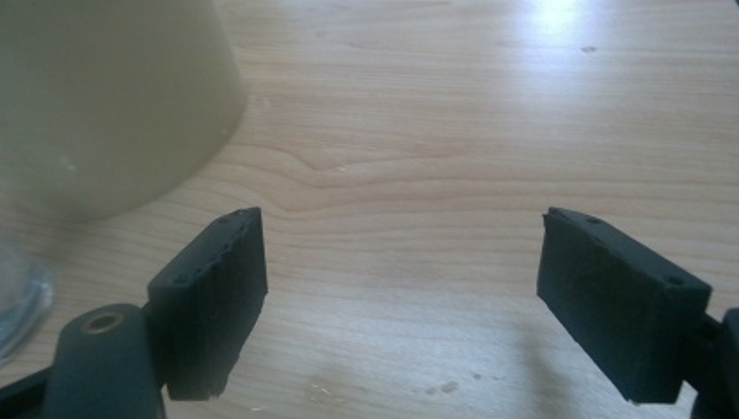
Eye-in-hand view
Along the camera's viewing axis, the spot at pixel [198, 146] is 18.5 cm out.
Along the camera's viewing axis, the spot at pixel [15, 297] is 15.8 cm out.
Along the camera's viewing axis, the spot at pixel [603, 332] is 7.6 cm out.
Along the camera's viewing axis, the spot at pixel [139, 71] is 15.1 cm out.
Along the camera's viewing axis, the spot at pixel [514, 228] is 14.1 cm out.
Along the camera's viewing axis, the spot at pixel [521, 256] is 13.3 cm out.
